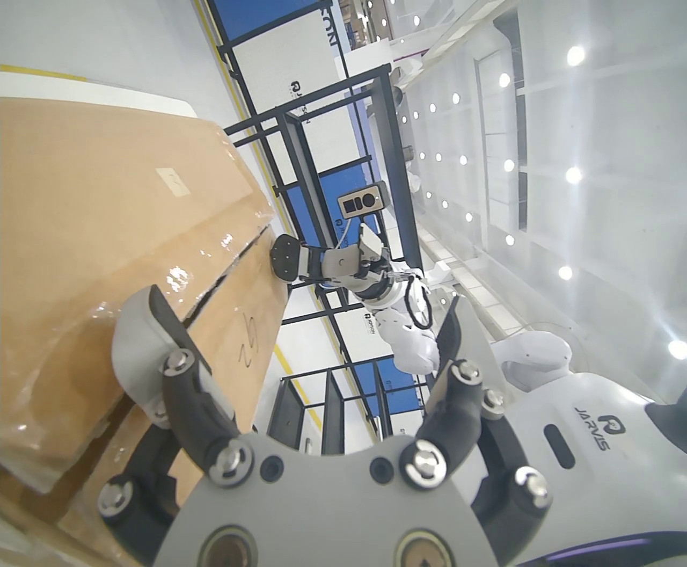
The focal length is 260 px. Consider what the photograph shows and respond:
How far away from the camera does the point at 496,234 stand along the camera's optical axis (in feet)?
15.37

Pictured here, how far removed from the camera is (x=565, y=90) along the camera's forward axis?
9.851ft

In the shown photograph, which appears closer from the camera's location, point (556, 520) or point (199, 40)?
point (556, 520)

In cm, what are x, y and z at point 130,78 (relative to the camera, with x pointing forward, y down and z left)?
(120.5, -106.6, 100.7)

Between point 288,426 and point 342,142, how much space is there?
8.857 feet

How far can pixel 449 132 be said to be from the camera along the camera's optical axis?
4.75m

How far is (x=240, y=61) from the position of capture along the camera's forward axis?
2.44 m

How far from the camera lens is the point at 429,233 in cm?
584.2

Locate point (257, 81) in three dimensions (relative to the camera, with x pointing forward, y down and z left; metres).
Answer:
(2.514, -2.089, 0.714)

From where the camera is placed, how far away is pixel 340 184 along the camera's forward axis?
2.91 meters

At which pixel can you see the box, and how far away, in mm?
[107, 214], 105 mm

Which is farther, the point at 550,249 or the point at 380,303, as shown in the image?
the point at 550,249

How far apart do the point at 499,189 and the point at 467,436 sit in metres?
5.49

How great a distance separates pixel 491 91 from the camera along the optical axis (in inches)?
151.88

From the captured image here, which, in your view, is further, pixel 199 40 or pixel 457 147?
pixel 457 147

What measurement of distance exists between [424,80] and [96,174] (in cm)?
644.4

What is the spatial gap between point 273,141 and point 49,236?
318.7 cm

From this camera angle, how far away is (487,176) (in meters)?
4.48
